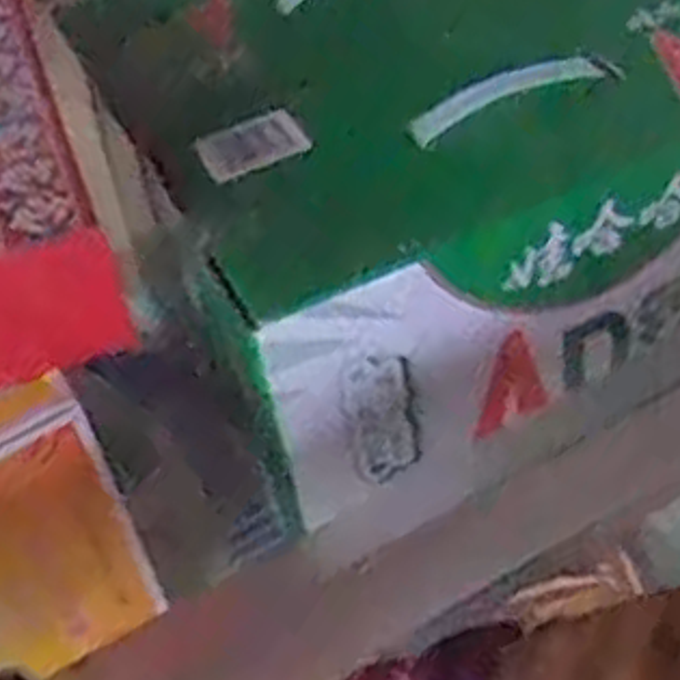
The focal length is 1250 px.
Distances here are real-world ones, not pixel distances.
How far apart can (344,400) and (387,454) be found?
1.74 inches

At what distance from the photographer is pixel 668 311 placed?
0.620 meters

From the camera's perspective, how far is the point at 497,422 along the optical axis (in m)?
0.602

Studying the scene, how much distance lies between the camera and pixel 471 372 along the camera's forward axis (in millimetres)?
585

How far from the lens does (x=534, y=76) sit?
60.1 cm

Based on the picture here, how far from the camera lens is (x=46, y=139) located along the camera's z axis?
556 mm

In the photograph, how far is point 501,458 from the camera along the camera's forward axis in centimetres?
60.7

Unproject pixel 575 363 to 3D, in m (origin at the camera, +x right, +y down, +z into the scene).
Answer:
(0.116, 0.012, 0.614)

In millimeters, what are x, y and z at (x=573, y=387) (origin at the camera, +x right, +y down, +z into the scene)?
(116, 23, 618)

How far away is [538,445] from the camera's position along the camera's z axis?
61.4 centimetres

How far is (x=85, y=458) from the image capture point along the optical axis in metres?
0.556

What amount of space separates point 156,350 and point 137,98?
0.497ft

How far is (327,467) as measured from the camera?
582 mm

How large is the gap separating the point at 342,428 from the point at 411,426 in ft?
0.125

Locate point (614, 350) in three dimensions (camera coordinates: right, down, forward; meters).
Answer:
(0.137, 0.005, 0.621)
